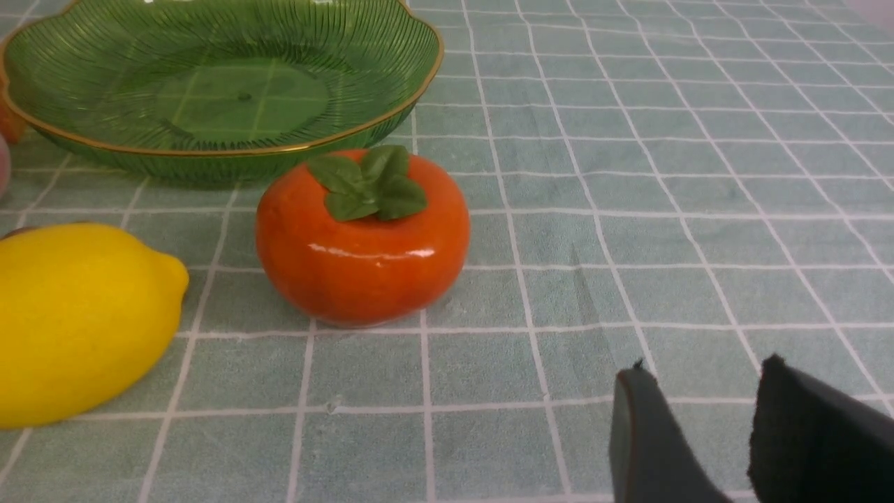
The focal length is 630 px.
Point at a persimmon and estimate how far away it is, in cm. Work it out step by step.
Location: (361, 226)
Edge pixels: (261, 263), (466, 208)
Apparent size = √((466 - 261)² + (263 - 208)²) = 212 px
True size ≈ 8.6 cm
Distance from the camera = focal length × true size / apparent size = 630 × 8.6 / 212 = 25.6 cm
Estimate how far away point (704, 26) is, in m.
0.542
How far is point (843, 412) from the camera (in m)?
0.095
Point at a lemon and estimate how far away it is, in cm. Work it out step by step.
Location: (91, 287)
Edge pixels: (94, 223), (94, 406)
Apparent size = 406 - 223 = 183 px
True size ≈ 6.4 cm
Distance from the camera = focal length × true size / apparent size = 630 × 6.4 / 183 = 22.0 cm
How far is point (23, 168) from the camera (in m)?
0.338
